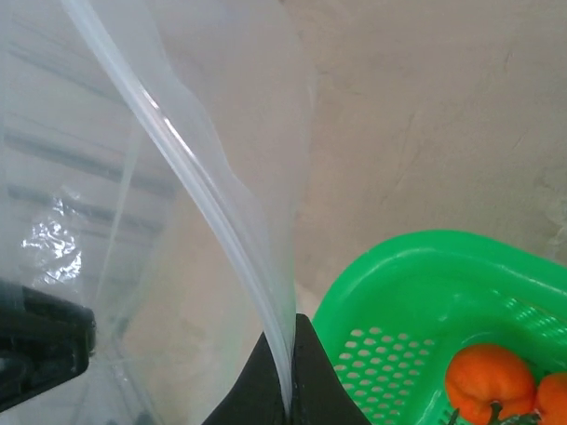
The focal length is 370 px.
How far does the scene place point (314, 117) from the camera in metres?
0.395

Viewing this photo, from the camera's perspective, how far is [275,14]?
476 mm

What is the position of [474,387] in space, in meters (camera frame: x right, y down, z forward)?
(0.098, 0.090, 0.187)

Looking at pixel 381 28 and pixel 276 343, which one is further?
pixel 381 28

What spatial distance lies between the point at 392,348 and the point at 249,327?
19.7 centimetres

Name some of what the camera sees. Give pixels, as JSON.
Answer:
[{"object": "zipper", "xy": [212, 213]}]

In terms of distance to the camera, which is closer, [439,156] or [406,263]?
[406,263]

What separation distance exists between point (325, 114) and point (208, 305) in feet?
0.817

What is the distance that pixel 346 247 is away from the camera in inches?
12.56

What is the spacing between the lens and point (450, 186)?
0.266 metres

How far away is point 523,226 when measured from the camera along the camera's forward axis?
0.225 metres

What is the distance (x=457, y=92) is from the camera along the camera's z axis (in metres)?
0.281

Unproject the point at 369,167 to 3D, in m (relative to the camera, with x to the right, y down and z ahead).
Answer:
(0.076, -0.039, 0.323)

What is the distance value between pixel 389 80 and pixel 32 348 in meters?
0.325

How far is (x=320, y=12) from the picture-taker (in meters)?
0.435

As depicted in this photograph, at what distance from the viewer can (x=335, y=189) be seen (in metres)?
0.345

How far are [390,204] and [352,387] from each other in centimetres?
14.7
